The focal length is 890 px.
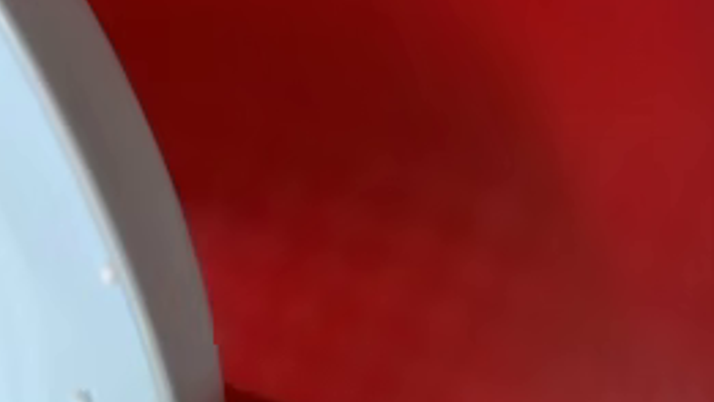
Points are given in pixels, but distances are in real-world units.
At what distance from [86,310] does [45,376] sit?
0.70 inches

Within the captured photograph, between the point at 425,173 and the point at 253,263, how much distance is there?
54mm

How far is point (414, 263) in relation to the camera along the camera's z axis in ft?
0.816

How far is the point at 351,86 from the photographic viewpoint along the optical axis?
0.230 meters

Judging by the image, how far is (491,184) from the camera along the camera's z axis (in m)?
0.240

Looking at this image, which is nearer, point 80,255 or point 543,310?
point 80,255

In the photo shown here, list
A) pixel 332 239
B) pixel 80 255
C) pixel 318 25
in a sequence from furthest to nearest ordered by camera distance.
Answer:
pixel 332 239 → pixel 318 25 → pixel 80 255

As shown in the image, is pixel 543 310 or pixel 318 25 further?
pixel 543 310

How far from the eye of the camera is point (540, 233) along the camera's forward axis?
0.245m

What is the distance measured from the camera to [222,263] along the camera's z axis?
0.814ft

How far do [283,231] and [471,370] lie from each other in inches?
2.64

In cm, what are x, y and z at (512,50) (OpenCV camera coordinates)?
(3.8, -3.8, 22.7)

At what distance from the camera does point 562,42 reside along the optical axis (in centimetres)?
22.6

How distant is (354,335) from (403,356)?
0.050ft

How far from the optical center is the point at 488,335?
10.12 inches

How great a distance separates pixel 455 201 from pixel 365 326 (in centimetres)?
4.5

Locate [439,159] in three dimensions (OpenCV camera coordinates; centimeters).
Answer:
(2.0, -1.1, 23.7)

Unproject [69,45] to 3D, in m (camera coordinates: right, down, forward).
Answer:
(-0.030, -0.016, 0.088)

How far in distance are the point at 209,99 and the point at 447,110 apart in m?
0.062

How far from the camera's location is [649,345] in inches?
10.19

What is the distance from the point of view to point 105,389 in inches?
4.77

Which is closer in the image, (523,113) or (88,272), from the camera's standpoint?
(88,272)

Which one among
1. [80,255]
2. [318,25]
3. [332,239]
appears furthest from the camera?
[332,239]
